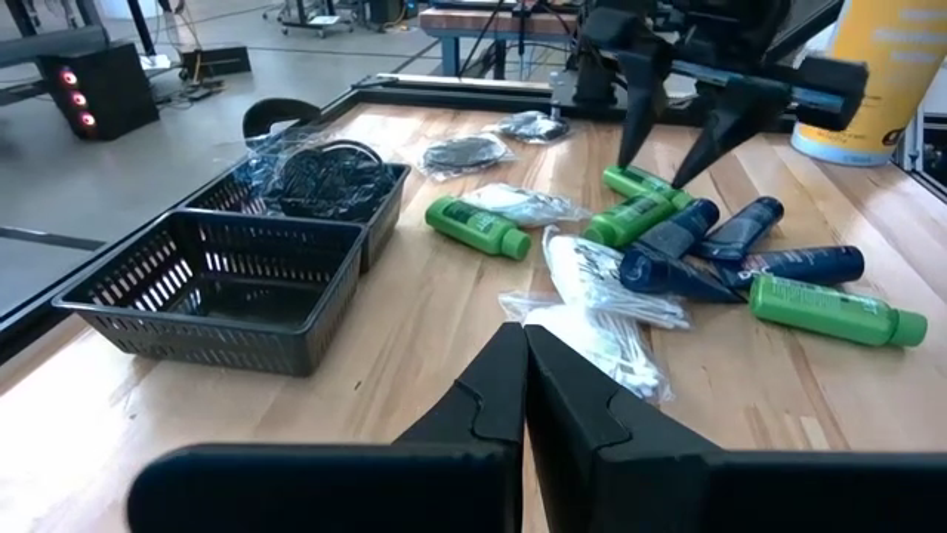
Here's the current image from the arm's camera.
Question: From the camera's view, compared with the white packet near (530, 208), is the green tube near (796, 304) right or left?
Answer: Right

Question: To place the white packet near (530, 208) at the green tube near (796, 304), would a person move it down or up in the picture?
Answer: Down

